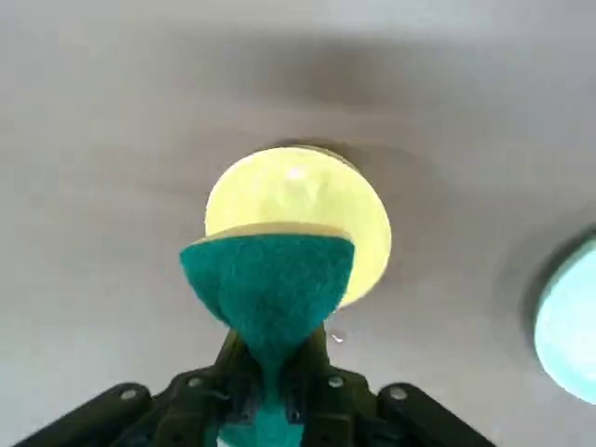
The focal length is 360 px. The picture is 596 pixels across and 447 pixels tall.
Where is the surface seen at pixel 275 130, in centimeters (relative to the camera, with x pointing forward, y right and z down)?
(24.0, -1.7, -6.4)

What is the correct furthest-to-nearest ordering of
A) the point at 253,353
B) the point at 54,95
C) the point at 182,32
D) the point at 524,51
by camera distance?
1. the point at 54,95
2. the point at 182,32
3. the point at 524,51
4. the point at 253,353

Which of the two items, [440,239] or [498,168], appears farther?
[440,239]

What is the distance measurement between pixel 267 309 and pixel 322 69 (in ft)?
0.52

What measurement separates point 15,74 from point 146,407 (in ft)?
0.89

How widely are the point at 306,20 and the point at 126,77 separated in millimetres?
127

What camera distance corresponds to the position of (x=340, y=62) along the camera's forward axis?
0.21 meters

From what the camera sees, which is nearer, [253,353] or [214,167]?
[253,353]

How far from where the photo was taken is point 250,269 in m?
0.12

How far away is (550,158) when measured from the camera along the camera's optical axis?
0.22 metres

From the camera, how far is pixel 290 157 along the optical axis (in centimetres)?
21.5

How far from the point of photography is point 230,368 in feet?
0.37

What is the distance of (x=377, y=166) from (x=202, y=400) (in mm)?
186

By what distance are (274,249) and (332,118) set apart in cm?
13.6

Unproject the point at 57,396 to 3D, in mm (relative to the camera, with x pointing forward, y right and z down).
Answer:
(449, -307, 213)

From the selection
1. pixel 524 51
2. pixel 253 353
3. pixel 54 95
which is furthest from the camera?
pixel 54 95

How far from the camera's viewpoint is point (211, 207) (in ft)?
0.76

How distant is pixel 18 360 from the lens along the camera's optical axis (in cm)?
42.5

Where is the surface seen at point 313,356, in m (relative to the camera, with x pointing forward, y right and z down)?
(0.118, 0.004, 0.042)

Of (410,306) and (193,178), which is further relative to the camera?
(410,306)

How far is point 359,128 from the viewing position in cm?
23.0

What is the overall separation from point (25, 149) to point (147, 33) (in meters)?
0.14

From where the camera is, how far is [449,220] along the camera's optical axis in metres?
0.25
